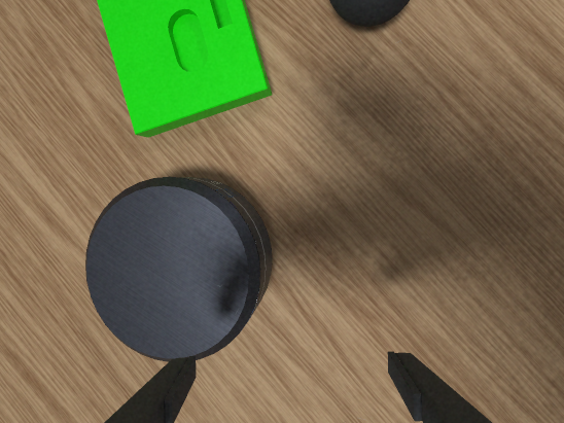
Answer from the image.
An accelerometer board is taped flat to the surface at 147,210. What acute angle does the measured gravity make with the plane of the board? roughly 90°
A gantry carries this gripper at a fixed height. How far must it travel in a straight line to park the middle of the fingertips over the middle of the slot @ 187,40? roughly 14.3 cm
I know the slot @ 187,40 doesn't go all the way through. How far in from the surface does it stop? roughly 0.5 cm
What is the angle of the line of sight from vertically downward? roughly 11°
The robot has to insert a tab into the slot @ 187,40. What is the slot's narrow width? roughly 1.7 cm
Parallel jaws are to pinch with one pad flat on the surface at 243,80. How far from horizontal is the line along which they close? roughly 90°
